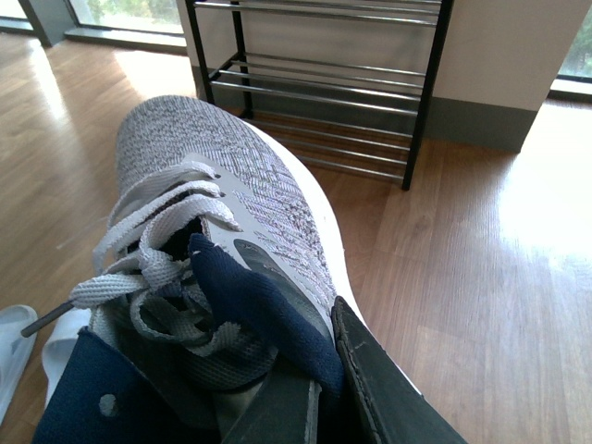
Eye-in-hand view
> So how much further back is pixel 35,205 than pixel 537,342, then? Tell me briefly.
Roughly 317mm.
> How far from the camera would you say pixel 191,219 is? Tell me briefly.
Depth: 112mm.
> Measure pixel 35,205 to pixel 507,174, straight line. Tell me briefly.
Best guess: 1182mm.
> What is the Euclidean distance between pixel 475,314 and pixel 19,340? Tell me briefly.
approx 806mm
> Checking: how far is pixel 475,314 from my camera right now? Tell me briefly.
That's 643mm.
